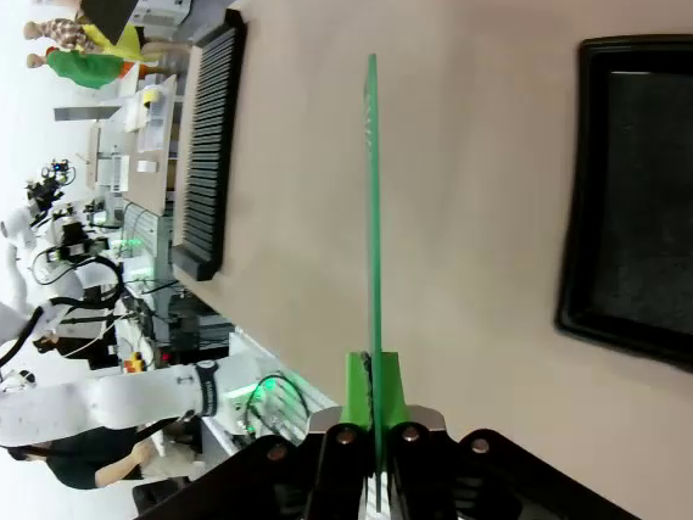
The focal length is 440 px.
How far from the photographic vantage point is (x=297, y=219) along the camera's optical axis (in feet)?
1.818

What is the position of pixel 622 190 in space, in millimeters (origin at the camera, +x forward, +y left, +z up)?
(235, -173, 44)

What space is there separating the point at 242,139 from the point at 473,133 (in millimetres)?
451

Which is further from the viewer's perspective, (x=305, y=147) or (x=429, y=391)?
(x=305, y=147)

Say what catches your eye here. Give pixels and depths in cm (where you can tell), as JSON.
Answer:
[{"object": "PCB", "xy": [373, 238]}, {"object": "black shallow tray", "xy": [669, 201], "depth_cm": 20.9}, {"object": "rack", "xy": [206, 154], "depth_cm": 76.6}]

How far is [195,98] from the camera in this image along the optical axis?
0.821m

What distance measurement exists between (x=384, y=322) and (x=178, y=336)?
6.040 feet

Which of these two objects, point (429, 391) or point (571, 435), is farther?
point (429, 391)

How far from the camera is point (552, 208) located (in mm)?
287

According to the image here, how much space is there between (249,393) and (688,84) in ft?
3.083

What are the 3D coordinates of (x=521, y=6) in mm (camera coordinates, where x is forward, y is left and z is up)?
(291, -139, 204)

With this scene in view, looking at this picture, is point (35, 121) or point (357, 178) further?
point (35, 121)

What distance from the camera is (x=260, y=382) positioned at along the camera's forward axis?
92.0cm

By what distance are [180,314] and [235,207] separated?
171.2 centimetres

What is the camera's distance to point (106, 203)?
3.602 m

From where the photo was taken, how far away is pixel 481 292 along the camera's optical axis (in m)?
0.340

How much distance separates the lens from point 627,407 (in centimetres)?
23.8

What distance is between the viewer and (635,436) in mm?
231
